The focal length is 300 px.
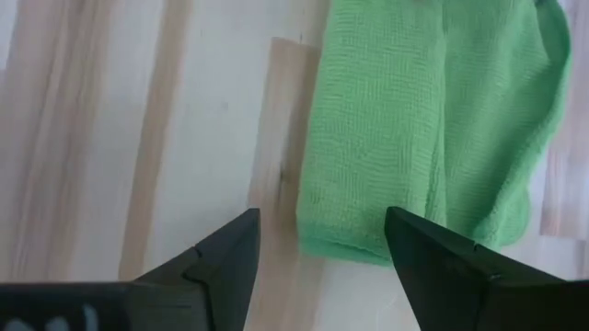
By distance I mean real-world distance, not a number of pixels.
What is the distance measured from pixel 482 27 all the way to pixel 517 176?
0.076 m

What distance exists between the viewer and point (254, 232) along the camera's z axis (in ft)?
0.296

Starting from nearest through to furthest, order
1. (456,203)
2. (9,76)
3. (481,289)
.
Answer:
(481,289)
(9,76)
(456,203)

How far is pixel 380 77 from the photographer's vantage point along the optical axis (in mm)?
129

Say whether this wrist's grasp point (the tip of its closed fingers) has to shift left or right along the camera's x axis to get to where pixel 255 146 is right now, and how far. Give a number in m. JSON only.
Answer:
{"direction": "left", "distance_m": 0.028}

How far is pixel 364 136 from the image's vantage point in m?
0.126

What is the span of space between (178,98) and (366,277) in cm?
11.6

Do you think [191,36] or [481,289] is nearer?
[481,289]

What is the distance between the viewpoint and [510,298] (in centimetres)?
5.4

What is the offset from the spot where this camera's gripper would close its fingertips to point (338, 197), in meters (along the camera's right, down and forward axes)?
(0.007, -0.006, 0.015)

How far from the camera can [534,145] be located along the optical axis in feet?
0.490

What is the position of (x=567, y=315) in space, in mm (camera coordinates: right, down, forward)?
(40, 22, 44)

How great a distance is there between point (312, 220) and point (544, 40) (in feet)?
0.519

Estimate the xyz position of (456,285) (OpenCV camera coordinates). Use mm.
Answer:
(37, 27, 69)

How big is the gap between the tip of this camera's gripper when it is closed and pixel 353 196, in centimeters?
2.1

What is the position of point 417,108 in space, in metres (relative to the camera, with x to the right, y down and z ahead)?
(0.052, -0.026, 0.129)

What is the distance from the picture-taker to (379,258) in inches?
4.94

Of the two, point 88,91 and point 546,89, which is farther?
point 546,89

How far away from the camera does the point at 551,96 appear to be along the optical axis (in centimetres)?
15.4

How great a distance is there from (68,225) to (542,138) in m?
0.215

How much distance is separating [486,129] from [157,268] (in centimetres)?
15.7

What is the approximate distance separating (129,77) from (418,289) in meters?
0.124

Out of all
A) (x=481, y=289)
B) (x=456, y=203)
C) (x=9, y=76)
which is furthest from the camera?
(x=456, y=203)

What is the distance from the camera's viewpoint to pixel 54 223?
0.107 meters

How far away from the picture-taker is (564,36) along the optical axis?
15.7 centimetres

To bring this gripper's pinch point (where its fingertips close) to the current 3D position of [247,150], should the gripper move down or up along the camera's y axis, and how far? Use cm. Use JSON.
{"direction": "up", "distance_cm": 2.6}

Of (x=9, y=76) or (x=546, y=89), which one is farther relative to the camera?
(x=546, y=89)
